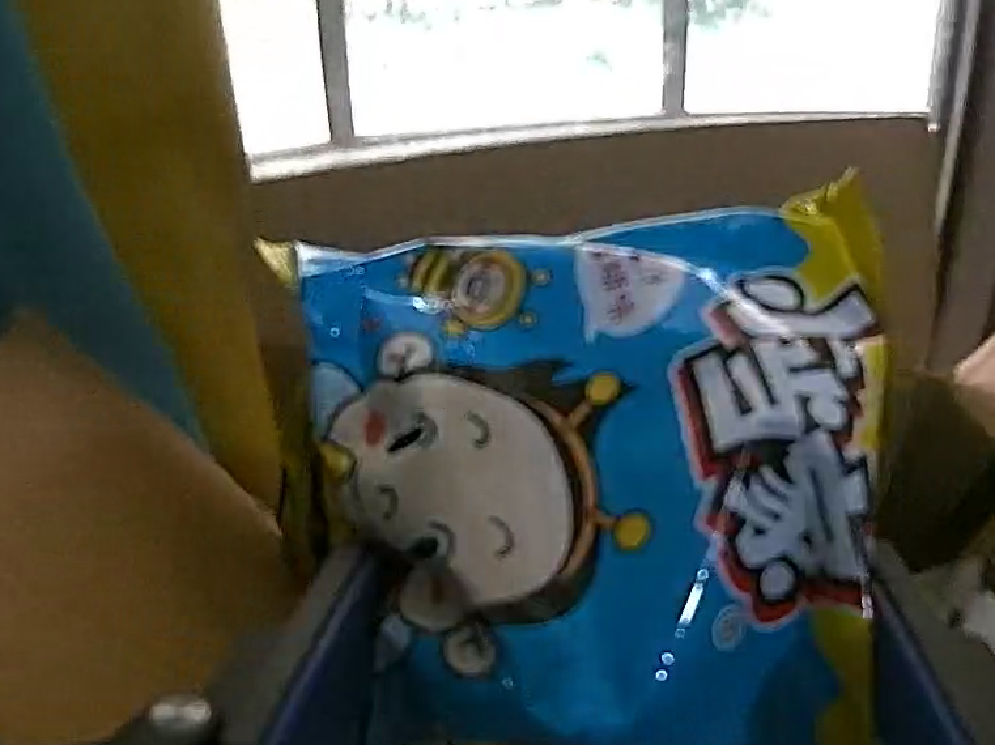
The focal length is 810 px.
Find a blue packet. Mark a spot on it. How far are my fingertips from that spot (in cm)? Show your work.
Where the fingertips would meet: at (602, 564), depth ≈ 13.1 cm
Blue packet: at (615, 445), depth ≈ 10.9 cm
Forward = object depth - fingertip depth = 10.9 - 13.1 = -2.2 cm
Right of the fingertips ≈ 0.2 cm
Down from the fingertips ≈ -2.3 cm
Total distance = √(forward² + right² + down²) = √((-2.2)² + 0.2² + (-2.3)²) = 3.2 cm
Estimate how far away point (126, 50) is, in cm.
16.5
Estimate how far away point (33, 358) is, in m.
0.17
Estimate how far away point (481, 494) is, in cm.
10.7
